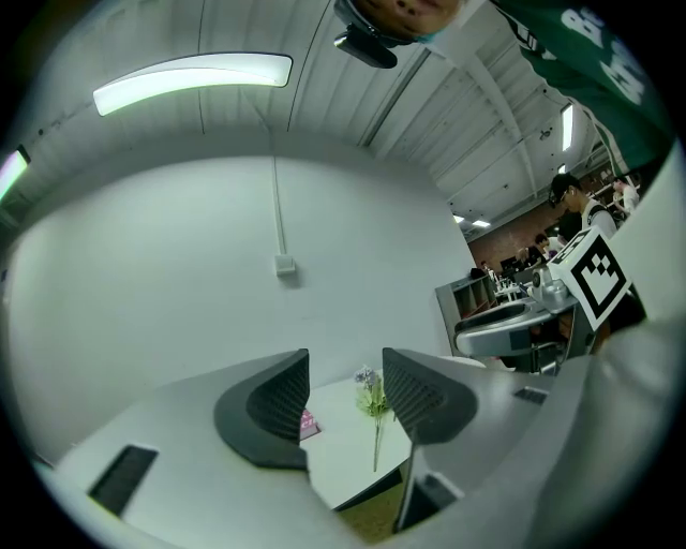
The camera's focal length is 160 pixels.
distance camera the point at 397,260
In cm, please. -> It's roughly 98.3 centimetres from the lens.
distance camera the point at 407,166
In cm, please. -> It's roughly 151.4 centimetres from the lens.
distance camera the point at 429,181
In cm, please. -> It's roughly 160.6 centimetres from the lens.
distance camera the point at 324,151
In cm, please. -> It's roughly 106.3 centimetres from the lens.
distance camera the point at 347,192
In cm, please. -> It's roughly 100.5 centimetres from the lens.
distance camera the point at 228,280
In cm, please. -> It's roughly 57.7 centimetres from the lens.
